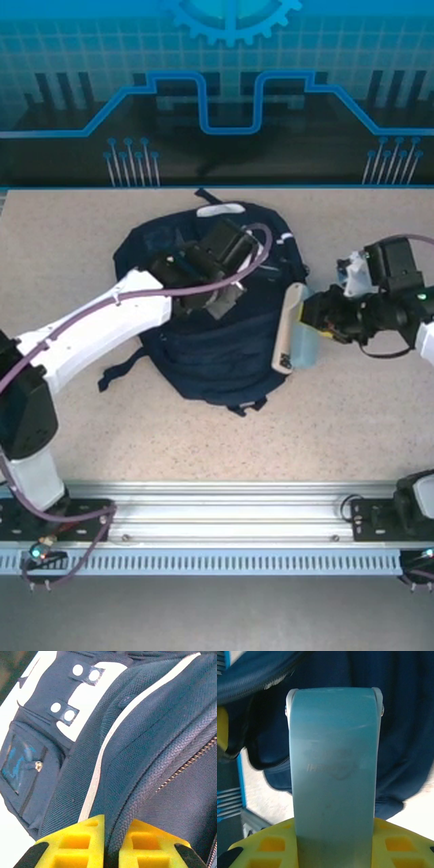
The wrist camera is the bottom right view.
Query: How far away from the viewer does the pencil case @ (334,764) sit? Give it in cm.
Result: About 6.5 cm from the camera.
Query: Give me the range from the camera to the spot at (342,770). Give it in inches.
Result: The spot at (342,770) sits about 2.6 in away.
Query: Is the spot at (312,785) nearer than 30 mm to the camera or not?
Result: No.
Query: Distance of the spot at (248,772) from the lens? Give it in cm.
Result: The camera is 66.3 cm from the spot at (248,772).
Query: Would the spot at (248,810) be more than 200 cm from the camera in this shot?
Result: No.
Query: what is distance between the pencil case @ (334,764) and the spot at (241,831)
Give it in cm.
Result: Estimated: 87.9 cm.
